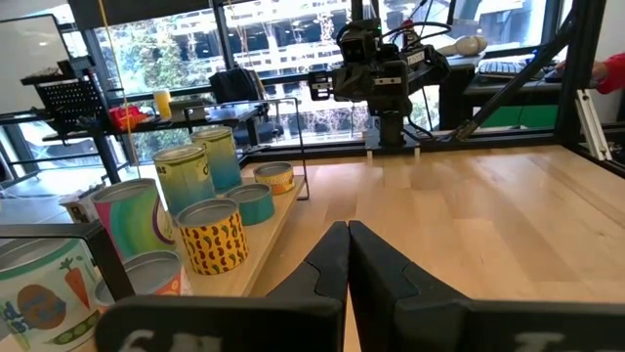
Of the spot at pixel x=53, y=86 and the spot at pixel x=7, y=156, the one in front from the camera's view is the spot at pixel x=53, y=86.
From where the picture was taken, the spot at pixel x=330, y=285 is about 0.06 m away.
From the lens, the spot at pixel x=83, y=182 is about 3.56 m away.
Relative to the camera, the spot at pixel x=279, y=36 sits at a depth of 3.32 m.
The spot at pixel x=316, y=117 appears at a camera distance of 3.31 m.
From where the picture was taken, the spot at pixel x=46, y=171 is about 4.06 m away.
